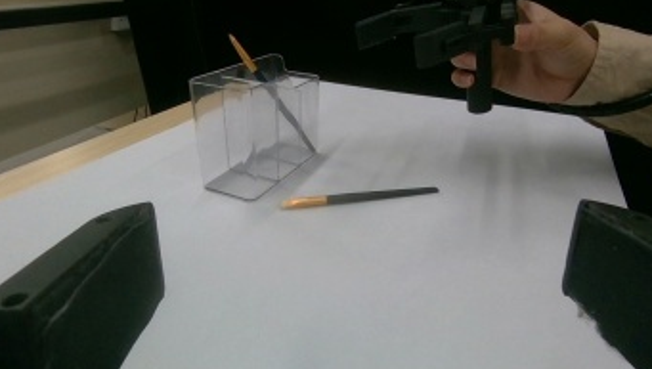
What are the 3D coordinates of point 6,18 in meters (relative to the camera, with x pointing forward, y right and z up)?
(0.989, -0.770, 0.401)

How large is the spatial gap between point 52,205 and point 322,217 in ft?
0.76

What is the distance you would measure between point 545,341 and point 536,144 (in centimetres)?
32.0

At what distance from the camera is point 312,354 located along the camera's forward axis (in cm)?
22.5

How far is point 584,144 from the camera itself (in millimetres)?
501

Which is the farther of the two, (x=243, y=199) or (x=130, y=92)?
(x=130, y=92)

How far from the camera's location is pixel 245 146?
1.147ft

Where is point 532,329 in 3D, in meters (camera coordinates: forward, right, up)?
(0.244, 0.122, -0.086)

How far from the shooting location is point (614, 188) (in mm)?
405

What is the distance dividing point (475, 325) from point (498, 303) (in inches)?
1.12

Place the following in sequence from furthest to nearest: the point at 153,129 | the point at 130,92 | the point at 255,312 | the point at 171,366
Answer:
1. the point at 130,92
2. the point at 153,129
3. the point at 255,312
4. the point at 171,366

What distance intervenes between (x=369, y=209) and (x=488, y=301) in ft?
0.42

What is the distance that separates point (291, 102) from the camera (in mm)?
381

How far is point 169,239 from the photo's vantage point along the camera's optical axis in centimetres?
31.3

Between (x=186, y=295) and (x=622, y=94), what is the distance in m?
0.40

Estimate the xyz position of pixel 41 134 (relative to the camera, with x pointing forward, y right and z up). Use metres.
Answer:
(1.499, -1.044, 0.182)

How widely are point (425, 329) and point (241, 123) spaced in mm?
209

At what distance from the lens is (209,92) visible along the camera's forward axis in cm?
33.4

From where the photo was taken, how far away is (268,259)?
29.6 cm

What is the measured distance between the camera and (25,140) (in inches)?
57.11

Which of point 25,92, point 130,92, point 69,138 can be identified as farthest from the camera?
point 130,92

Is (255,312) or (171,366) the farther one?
(255,312)

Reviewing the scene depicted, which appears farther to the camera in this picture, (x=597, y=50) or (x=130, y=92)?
(x=130, y=92)
